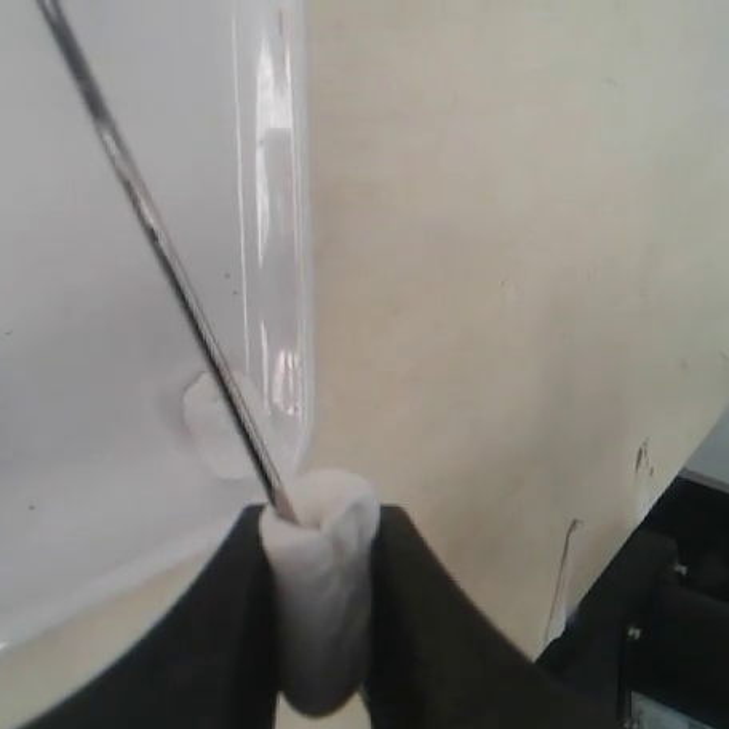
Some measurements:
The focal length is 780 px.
Input: Relative position in the image: is the white tray at (5, 467) right or left of the thin metal skewer at (147, 215)?
1. right
2. left
Output: 2
Input: Moving the white tray at (5, 467) toward the thin metal skewer at (147, 215): up or down, as seen in the picture?
1. down
2. up
Output: 2
